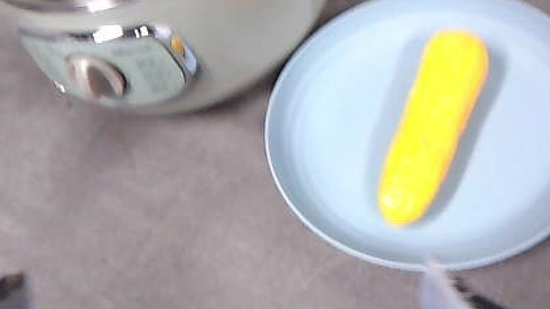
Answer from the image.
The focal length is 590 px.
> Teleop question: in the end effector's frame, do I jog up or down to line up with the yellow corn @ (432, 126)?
down
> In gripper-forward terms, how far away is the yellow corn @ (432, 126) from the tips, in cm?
21.7
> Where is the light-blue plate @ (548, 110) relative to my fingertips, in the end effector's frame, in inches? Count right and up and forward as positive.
(7.7, -0.9, 9.3)
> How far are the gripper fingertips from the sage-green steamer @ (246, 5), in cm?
26.0
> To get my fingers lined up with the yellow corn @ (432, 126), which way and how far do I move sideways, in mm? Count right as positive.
119
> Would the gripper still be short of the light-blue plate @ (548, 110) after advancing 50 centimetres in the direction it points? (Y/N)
N.
